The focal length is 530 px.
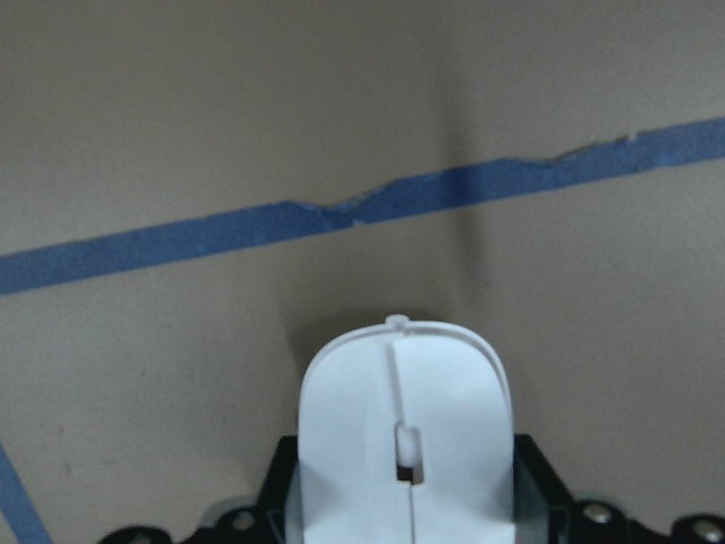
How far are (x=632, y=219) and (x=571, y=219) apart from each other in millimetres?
16

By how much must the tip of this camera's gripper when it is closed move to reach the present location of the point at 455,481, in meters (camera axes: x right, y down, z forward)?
(0.011, -0.005, -0.028)

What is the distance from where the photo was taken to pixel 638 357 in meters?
0.151

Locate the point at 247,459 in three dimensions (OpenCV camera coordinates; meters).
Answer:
(-0.035, 0.056, 0.157)

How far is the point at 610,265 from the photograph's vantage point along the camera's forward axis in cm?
14.1

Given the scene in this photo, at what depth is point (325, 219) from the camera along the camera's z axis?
0.132 m

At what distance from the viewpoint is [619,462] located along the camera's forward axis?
0.540 feet

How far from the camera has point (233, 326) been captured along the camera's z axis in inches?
5.56

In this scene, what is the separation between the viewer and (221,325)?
0.463 ft

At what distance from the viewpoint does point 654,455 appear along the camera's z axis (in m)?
0.164

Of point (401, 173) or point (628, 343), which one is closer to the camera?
point (401, 173)

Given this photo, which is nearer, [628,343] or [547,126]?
[547,126]

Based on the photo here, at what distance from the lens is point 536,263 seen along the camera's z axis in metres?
0.139

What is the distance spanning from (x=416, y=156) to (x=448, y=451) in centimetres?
7.3

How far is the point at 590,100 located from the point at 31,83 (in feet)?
0.423

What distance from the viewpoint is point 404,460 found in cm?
13.2

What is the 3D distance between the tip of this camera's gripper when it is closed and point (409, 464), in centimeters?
3.0

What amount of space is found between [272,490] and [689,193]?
0.418 feet

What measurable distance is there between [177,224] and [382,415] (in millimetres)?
69

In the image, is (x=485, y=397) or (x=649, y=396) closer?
(x=485, y=397)

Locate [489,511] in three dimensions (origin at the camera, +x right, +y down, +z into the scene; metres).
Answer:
(0.032, 0.061, 0.135)

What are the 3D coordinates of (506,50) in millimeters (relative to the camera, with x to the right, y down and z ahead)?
(32, -51, 120)

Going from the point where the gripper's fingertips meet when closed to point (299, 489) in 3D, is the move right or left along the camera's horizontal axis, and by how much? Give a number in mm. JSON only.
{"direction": "left", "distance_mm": 29}

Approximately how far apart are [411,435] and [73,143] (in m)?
0.107
